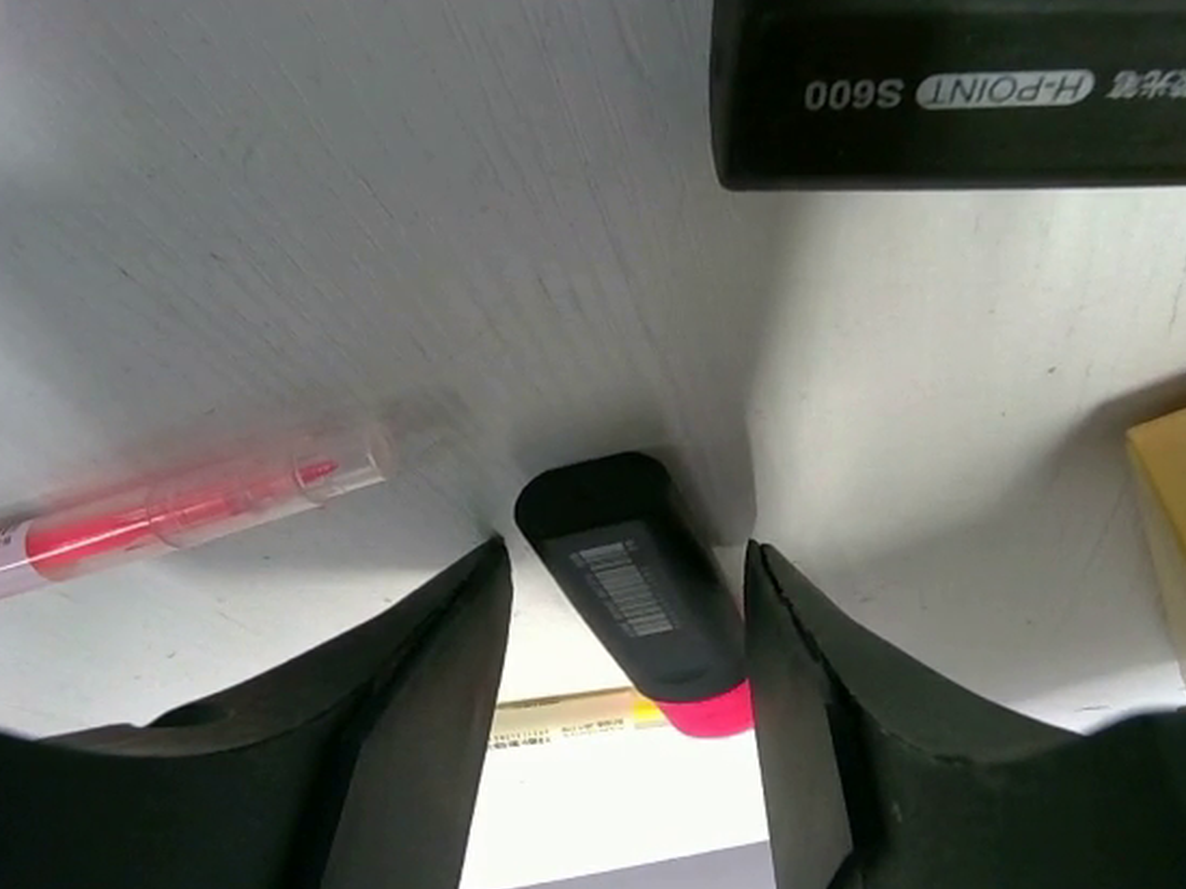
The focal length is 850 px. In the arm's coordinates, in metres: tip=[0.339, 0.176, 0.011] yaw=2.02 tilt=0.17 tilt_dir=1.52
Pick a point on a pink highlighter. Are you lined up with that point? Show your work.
Pink highlighter: pixel (208, 503)
Going straight down, the gripper lands at: (624, 557)
Gap right in the image ≈ -0.056 m
Gap up in the image ≈ 0.035 m
Image right, in the arm's axes = (cos(yaw), sin(yaw)) = (cos(2.02), sin(2.02)) = (-0.434, 0.901)
Image up, in the arm's axes = (-sin(yaw), cos(yaw)) = (-0.901, -0.434)
Move = gap right × image right + gap up × image up = -0.056 × (-0.434, 0.901) + 0.035 × (-0.901, -0.434) = (-0.007, -0.066) m
Target = tip + move = (0.339, 0.176) + (-0.007, -0.066) = (0.332, 0.110) m
Length of the move = √((-0.007)² + (-0.066)²) = 0.066 m
Lined up (within 0.02 m)? 0.066 ≥ 0.02, so no
